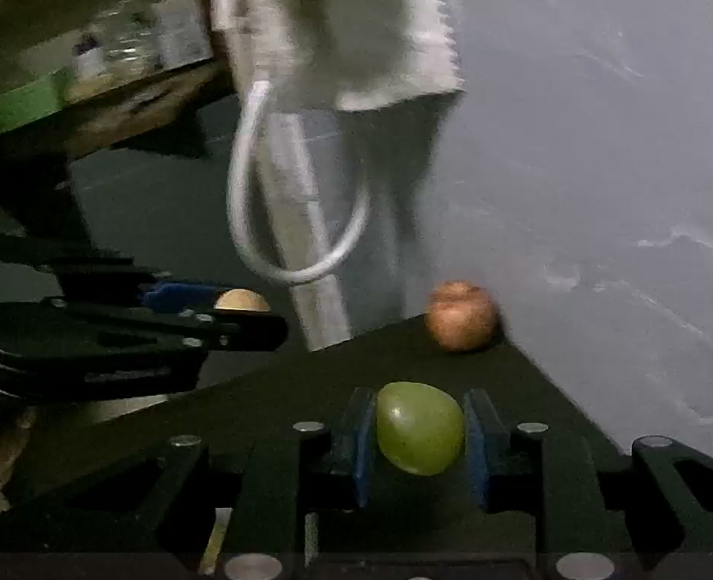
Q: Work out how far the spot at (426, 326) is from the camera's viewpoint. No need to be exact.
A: 57 cm
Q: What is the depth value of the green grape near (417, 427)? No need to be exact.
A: 14 cm
